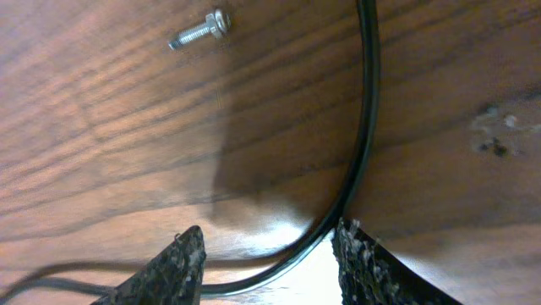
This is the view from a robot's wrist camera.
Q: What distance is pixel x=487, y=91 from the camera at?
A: 7.2 cm
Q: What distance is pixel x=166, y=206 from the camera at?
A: 11.1 cm
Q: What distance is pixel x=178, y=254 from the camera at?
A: 7.4 cm
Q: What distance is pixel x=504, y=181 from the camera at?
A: 7.6 cm
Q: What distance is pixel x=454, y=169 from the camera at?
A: 7.9 cm
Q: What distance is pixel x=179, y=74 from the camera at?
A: 9.4 cm
